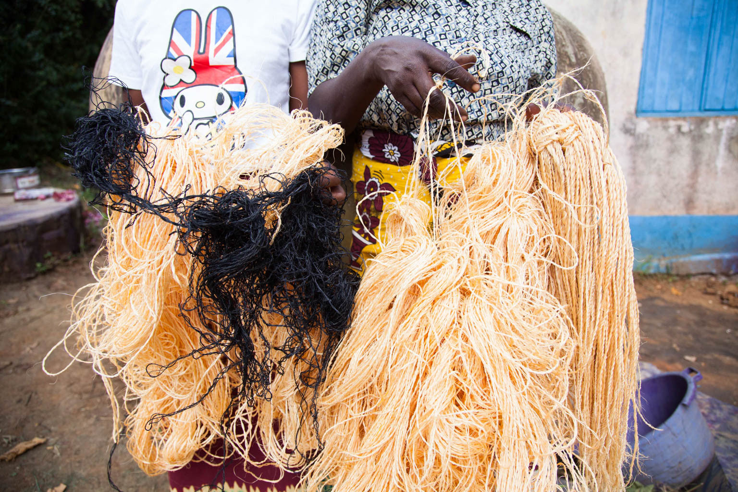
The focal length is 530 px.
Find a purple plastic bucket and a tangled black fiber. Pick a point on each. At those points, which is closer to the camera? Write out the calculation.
Purple plastic bucket: pixel (671, 431), depth ≈ 119.8 cm
Tangled black fiber: pixel (267, 283), depth ≈ 73.4 cm
Depths: 73.4 < 119.8
Closer: tangled black fiber
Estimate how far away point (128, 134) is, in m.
0.705
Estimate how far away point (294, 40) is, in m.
1.002
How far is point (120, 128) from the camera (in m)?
0.699
